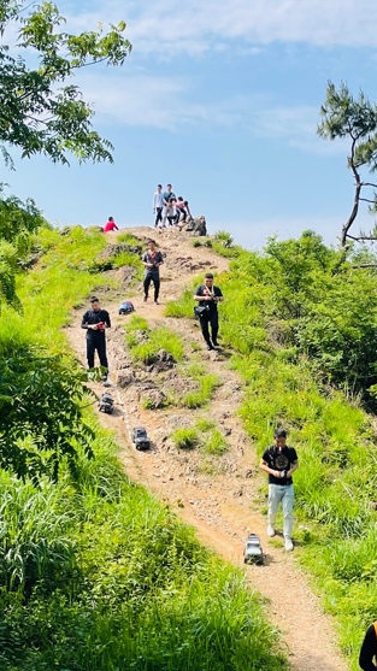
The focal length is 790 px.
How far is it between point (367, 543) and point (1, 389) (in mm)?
5432

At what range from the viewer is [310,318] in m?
17.8

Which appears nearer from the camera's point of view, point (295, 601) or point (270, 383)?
point (295, 601)

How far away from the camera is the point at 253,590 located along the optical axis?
29.9ft

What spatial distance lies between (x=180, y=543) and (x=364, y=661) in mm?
4846

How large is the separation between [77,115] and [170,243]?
52.0 feet

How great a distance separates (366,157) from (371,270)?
8645mm

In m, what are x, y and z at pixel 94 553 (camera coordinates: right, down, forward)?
(-1.05, 2.49, 9.12)

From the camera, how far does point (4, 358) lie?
7.37 meters

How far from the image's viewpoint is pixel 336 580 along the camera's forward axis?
9.33 m

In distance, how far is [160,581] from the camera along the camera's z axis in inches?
354

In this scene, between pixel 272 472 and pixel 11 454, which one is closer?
pixel 11 454

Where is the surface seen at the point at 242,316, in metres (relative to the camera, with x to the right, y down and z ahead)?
(1.32, -0.45, 18.89)

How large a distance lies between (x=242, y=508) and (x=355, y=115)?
19.6 meters

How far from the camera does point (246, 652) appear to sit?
7.62 meters

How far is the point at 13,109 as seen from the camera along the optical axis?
1009cm

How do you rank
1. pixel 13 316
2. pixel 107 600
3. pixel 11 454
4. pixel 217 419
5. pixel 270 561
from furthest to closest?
pixel 13 316
pixel 217 419
pixel 270 561
pixel 107 600
pixel 11 454

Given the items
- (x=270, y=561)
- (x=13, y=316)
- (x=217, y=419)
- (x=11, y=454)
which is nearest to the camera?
(x=11, y=454)

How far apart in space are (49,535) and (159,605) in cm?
151

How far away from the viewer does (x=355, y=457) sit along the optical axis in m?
12.8

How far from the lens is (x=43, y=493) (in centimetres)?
966

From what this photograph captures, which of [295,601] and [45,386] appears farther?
[295,601]

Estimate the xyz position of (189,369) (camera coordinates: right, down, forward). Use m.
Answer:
(0.05, 0.69, 16.09)
